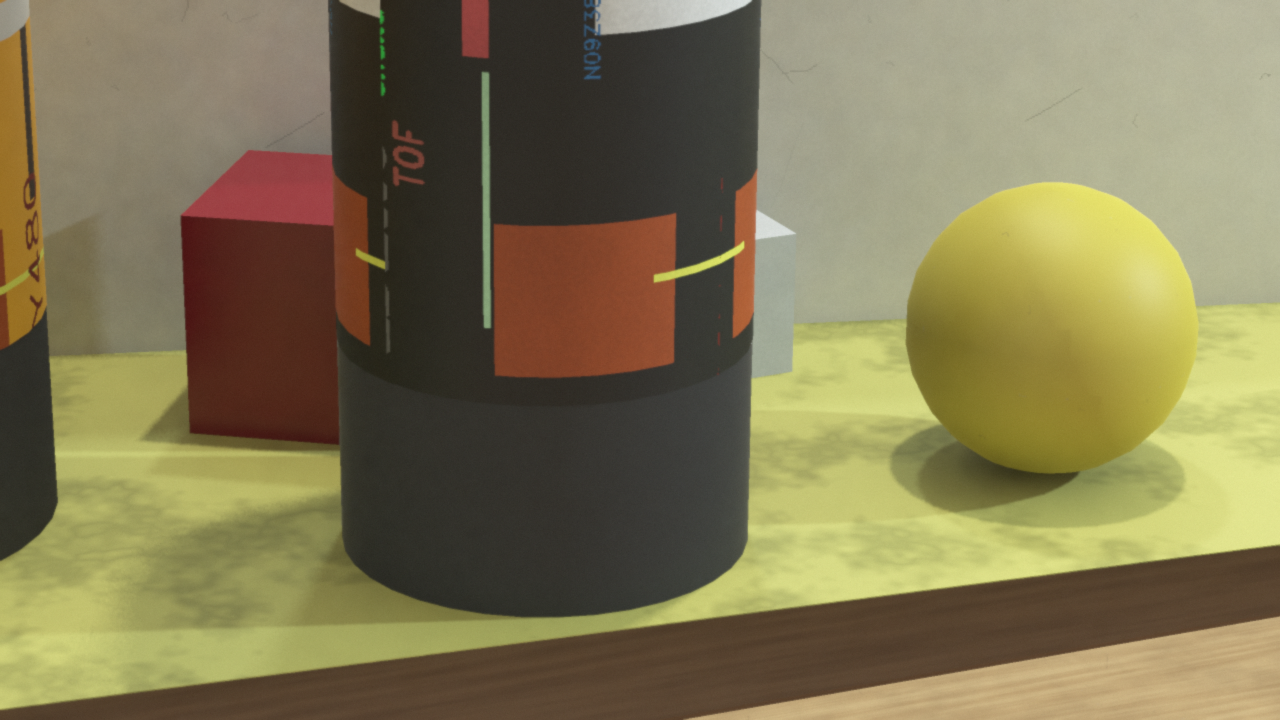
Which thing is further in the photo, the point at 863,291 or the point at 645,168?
the point at 863,291

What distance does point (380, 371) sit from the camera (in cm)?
54.8

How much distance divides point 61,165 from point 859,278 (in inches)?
6.93

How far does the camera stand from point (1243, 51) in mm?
690

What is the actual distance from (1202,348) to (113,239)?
23.7 cm

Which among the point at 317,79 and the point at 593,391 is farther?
the point at 317,79

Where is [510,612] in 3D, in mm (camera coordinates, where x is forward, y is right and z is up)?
(551, -23, -45)

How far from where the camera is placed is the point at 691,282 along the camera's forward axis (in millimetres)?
540

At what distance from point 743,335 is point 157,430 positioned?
0.138m

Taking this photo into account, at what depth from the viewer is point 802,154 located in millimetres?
683

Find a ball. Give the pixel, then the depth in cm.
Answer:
[1051,328], 58.2 cm

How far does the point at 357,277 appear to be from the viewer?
54.8cm

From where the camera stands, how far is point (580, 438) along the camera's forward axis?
0.540m

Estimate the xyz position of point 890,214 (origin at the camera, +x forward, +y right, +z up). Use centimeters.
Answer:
(69.1, 5.5, 3.2)

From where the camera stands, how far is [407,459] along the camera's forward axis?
21.61 inches

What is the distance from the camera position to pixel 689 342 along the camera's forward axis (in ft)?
1.783

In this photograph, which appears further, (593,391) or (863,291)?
(863,291)

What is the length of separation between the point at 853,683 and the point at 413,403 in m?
0.106
